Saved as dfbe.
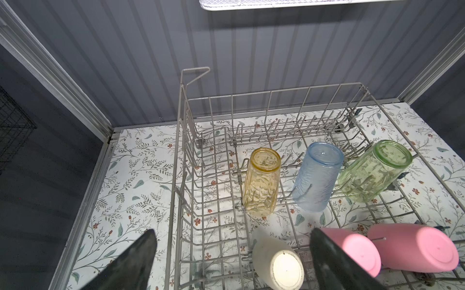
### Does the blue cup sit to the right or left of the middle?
right

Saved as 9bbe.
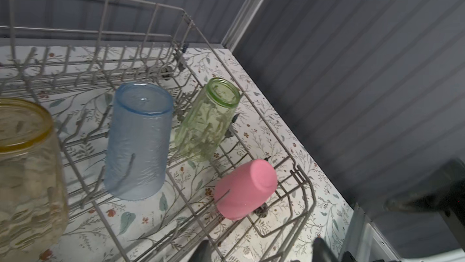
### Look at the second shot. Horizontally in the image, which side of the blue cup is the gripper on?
right

